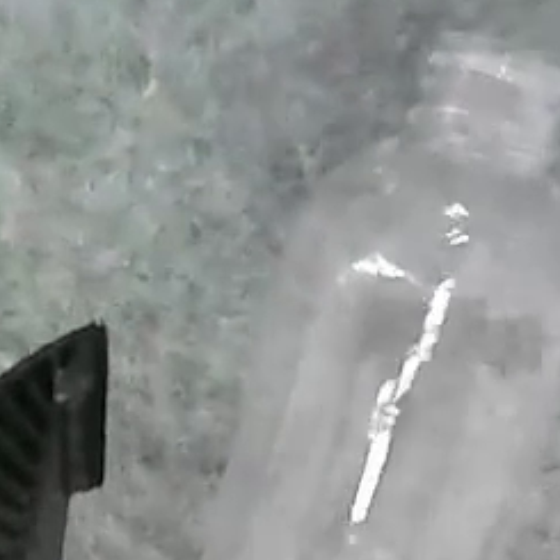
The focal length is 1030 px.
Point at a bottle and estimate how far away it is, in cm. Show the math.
Position in the image: (419, 357)
Edge pixels: (249, 368), (540, 456)
Size in pixels = sqrt((540 - 249)^2 + (456 - 368)^2) = 304 px
Real size: about 5.5 cm
Depth = focal length * real size / size in pixels = 1030 * 5.5 / 304 = 18.6 cm
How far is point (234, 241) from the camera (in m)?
0.166
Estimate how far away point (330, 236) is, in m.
0.167
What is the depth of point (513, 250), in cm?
16.9
